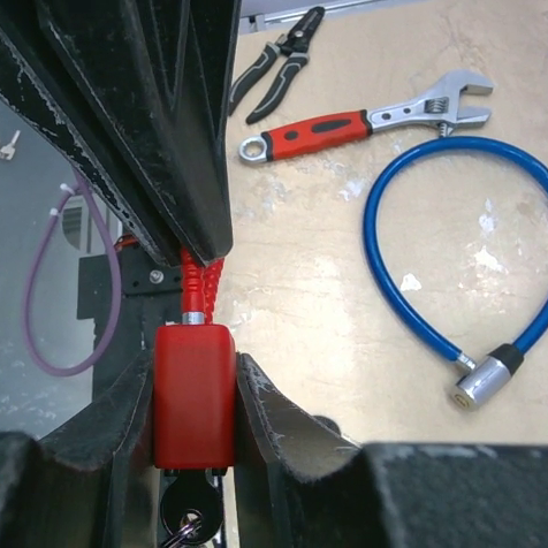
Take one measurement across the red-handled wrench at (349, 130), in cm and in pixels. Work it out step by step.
True size ≈ 25.6 cm
Edges: (243, 160), (489, 92)
Size in pixels = √((489 − 243)² + (160 − 92)²) = 255 px
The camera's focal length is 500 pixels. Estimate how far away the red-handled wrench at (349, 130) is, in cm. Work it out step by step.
Depth = focal length × true size ÷ size in pixels = 500 × 25.6 ÷ 255 = 50.2 cm
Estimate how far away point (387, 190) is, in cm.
48.0
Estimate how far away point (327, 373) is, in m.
0.43
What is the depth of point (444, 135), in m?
0.48
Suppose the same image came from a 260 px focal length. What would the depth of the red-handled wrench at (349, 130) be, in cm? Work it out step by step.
Depth = focal length × true size ÷ size in pixels = 260 × 25.6 ÷ 255 = 26.1 cm
